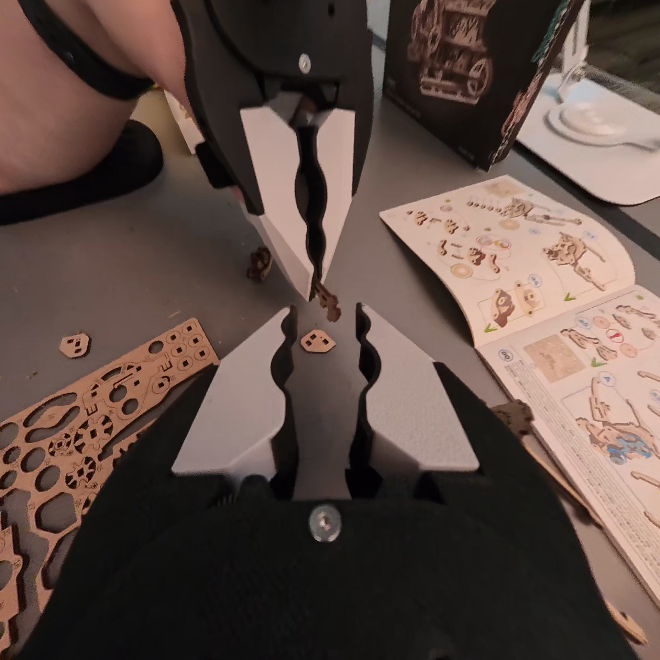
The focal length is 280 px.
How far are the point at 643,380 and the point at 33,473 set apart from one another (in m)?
0.367

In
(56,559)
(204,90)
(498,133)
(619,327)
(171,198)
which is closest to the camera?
(204,90)

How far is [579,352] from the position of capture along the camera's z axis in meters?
0.183

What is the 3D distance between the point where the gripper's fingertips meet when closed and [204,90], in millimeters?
102

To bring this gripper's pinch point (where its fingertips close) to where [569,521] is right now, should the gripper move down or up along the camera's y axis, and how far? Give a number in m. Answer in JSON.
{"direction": "down", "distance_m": 0.051}

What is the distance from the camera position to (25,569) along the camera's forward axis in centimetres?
13.8

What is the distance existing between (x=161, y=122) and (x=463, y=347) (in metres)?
0.439

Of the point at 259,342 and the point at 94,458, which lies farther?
the point at 94,458

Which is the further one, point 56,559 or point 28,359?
point 28,359

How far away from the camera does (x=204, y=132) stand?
0.375 feet

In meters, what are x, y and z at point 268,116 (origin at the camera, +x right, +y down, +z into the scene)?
(-0.026, -0.091, 0.118)

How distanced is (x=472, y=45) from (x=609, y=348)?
0.267 meters

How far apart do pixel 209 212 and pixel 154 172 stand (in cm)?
9.2

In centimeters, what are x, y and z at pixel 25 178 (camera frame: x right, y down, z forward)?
(-26.4, -13.1, 24.0)

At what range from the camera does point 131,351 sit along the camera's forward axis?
0.196 metres

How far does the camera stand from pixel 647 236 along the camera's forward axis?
9.15 inches

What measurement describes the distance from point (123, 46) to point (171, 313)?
0.147 meters

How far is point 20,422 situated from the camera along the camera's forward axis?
17.0 centimetres

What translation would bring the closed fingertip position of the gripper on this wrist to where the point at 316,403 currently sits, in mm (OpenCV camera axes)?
(-7, 60, 22)

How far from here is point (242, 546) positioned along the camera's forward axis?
4.7cm

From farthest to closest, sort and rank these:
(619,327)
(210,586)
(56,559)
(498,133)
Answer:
(498,133)
(619,327)
(56,559)
(210,586)

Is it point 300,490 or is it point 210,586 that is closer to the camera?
point 210,586

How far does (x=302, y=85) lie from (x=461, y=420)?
0.509 feet

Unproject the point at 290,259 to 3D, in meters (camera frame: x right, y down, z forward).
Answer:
(-0.022, -0.040, 0.156)

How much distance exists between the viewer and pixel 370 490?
15.1cm

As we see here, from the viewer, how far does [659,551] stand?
0.134m

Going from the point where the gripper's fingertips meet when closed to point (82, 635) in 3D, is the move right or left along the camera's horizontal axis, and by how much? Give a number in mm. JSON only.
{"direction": "left", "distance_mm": 33}
